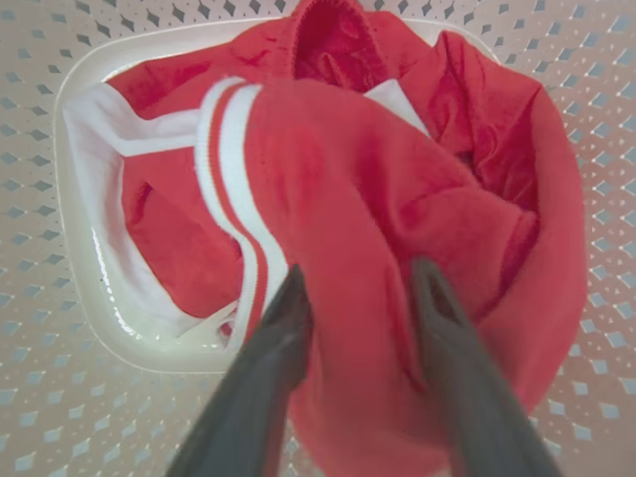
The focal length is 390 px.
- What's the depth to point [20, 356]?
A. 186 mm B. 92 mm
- A
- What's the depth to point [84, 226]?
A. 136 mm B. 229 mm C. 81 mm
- B
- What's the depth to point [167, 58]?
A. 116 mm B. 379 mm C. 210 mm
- C
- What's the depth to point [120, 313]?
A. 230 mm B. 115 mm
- A
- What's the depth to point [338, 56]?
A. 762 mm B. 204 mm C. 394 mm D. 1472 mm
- B
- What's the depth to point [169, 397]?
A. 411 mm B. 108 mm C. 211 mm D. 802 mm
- C
